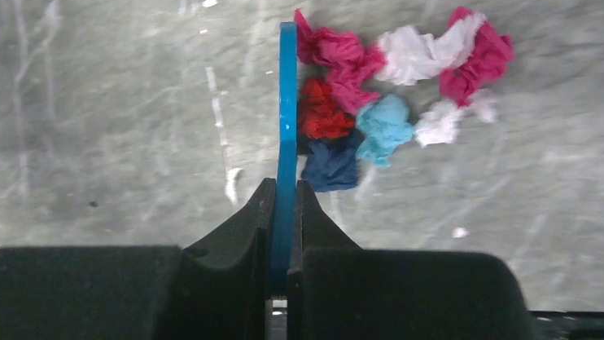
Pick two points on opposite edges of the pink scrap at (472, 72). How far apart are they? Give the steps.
Actual size ~ 4.8 cm
Edge pixels: (451, 98), (505, 35)
Size in pixels = sqrt((505 - 451)**2 + (98 - 35)**2) = 83 px
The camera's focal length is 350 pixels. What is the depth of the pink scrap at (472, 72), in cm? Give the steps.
Distance = focal length * actual size / size in pixels = 350 * 4.8 / 83 = 20.2 cm
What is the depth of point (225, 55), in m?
0.25
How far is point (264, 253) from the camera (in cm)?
10.0
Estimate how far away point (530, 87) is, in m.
0.23
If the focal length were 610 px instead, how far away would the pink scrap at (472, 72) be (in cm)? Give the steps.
Distance = focal length * actual size / size in pixels = 610 * 4.8 / 83 = 35.3 cm
